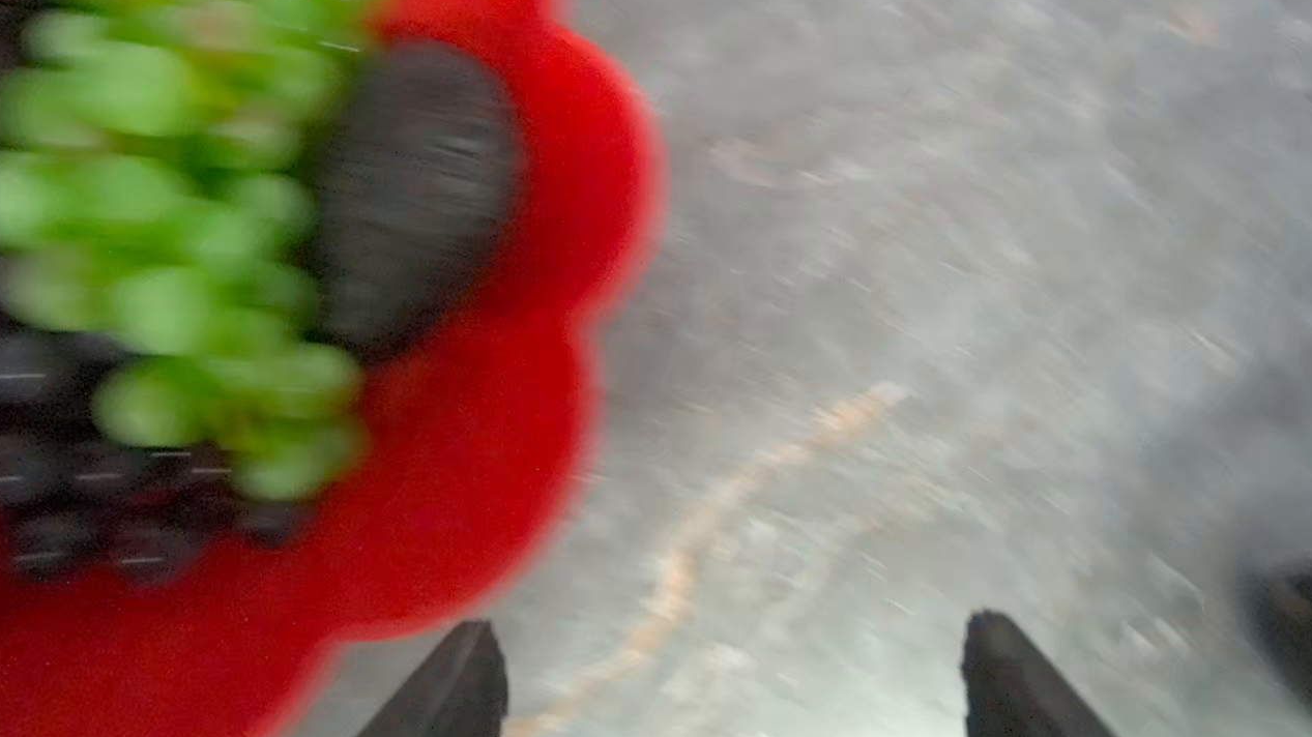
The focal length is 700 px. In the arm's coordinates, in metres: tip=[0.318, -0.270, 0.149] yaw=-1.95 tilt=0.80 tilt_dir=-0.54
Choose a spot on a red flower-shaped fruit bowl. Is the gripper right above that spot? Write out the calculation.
Red flower-shaped fruit bowl: at (80, 704)
Going straight down, the gripper lands at: (636, 581)
Gap right in the picture: about -0.128 m
Gap up in the picture: about -0.019 m
Picture right, in the arm's axes = (cos(yaw), sin(yaw)) = (cos(-1.95), sin(-1.95)) = (-0.370, -0.929)
Picture up, in the arm's axes = (-sin(yaw), cos(yaw)) = (0.929, -0.370)
Move = gap right * picture right + gap up * picture up = -0.128 * (-0.370, -0.929) + (-0.019) * (0.929, -0.370) = (0.030, 0.126) m
Goal = tip + move = (0.318, -0.270) + (0.030, 0.126) = (0.348, -0.144) m
Length of the move = sqrt(0.030^2 + 0.126^2) = 0.130 m
Lined up (within 0.02 m)? 0.130 >= 0.02, so no
